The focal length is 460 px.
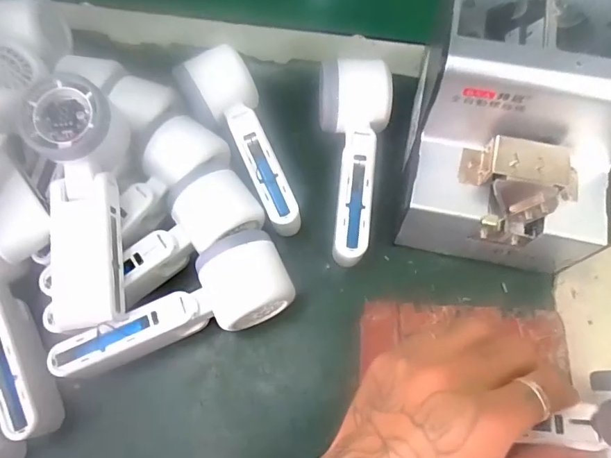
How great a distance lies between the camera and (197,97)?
367mm

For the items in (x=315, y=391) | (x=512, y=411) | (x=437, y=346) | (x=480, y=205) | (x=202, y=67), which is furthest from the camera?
(x=202, y=67)

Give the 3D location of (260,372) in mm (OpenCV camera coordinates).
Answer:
(-33, 105, 337)

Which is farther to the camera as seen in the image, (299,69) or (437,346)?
(299,69)

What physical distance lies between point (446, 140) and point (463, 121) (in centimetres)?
1.8

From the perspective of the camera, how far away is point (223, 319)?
315 mm

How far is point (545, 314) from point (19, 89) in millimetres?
389

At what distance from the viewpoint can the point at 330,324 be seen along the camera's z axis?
0.349 m

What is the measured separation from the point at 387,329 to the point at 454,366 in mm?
80

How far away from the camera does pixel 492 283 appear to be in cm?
35.4

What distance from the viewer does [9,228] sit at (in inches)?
12.53

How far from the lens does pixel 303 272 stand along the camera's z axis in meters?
0.365

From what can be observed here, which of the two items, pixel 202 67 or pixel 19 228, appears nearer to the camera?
pixel 19 228

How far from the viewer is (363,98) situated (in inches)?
14.16

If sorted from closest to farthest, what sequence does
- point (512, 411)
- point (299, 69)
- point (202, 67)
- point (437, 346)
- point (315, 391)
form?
1. point (512, 411)
2. point (437, 346)
3. point (315, 391)
4. point (202, 67)
5. point (299, 69)

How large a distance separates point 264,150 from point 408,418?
0.714ft

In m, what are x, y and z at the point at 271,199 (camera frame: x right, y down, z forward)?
(-0.025, -0.022, 0.346)

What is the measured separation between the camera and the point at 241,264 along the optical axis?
0.313 m

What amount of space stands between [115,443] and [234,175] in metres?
0.206

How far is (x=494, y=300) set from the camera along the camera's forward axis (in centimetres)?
35.1

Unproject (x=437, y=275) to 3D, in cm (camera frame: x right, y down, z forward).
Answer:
(10.2, 3.6, 35.7)

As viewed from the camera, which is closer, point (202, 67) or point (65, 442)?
point (65, 442)

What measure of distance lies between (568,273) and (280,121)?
10.12 inches
